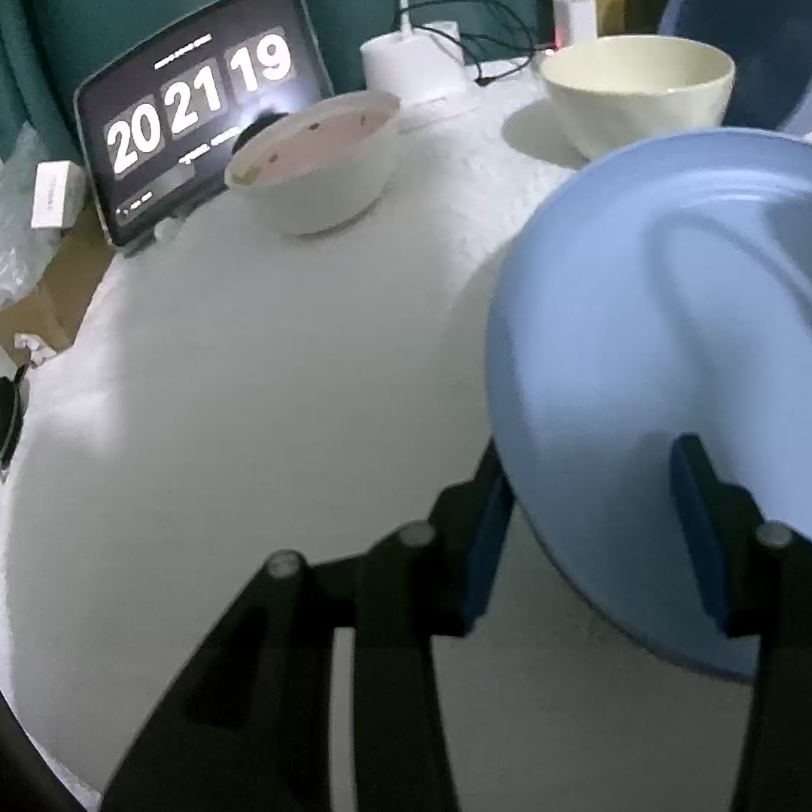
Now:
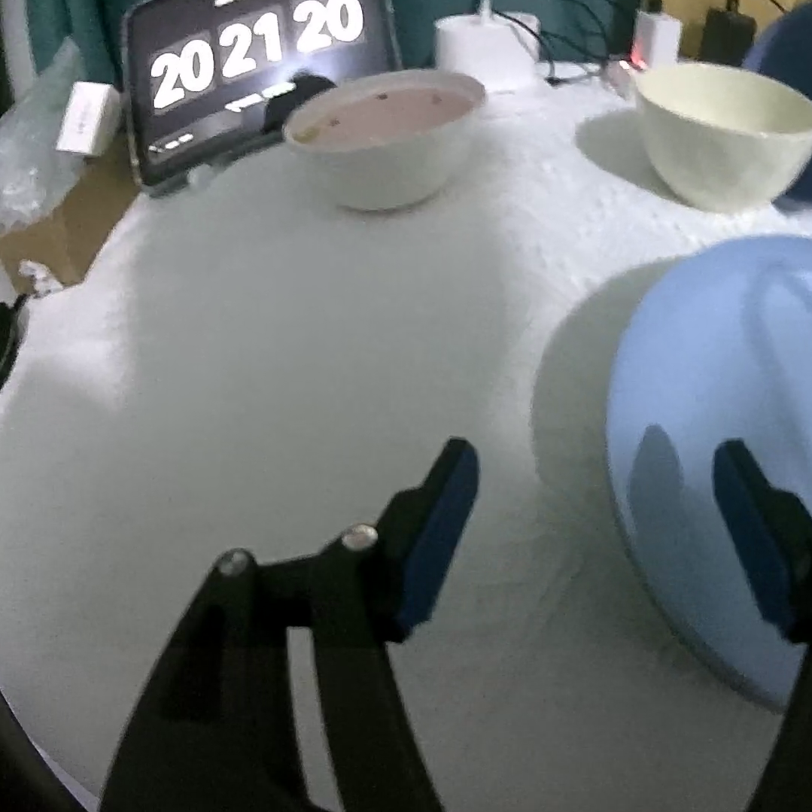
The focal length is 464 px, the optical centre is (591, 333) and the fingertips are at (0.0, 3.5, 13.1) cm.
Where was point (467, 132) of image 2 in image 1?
[391, 145]
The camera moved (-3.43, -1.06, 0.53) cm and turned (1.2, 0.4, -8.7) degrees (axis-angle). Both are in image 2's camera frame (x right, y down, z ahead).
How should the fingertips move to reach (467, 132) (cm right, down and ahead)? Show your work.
Match in image 1: (391, 145)
Lens distortion: too large to triangulate
Depth ≈ 22.6 cm
Right of the camera ≈ -6.6 cm
Down from the camera ≈ -10.8 cm
Offset = (right, down, depth) − fingertips = (-6.6, -10.8, 22.6) − (0.0, 3.5, 13.1) = (-6.6, -14.3, 9.5) cm
Between the fingers? no
